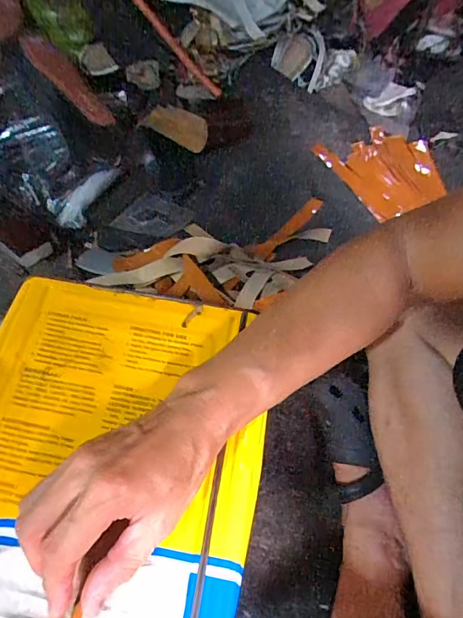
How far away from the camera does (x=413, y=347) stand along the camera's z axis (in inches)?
17.38

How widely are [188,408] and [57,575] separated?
12.1 centimetres

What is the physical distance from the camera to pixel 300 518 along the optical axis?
1.630 feet

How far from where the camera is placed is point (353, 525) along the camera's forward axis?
469 mm

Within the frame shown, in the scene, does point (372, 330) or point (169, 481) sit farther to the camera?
point (372, 330)

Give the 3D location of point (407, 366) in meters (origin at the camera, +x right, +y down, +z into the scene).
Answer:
(0.178, 0.061, 0.446)

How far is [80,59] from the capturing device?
41.42 inches

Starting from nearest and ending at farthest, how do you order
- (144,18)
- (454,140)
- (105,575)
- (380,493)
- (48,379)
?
(105,575), (48,379), (380,493), (454,140), (144,18)

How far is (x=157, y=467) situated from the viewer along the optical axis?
0.25 metres

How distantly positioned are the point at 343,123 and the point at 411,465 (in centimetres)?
79.7

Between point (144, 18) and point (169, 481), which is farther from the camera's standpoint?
point (144, 18)

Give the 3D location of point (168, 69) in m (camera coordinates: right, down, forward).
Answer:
(-0.147, -0.546, 1.049)

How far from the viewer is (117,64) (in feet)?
3.43

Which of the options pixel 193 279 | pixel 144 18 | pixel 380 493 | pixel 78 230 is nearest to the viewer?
pixel 380 493

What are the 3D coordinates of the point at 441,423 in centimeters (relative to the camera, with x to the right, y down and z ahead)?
(20.8, 11.6, 43.4)

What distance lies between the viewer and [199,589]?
0.853 feet

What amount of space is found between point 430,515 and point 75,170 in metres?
0.80

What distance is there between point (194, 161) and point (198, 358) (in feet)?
2.29

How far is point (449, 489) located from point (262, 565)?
0.22 meters

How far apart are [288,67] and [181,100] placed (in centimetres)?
24.9

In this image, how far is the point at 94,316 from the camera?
1.239ft

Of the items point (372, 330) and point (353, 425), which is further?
point (353, 425)

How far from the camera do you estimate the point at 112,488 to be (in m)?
0.23
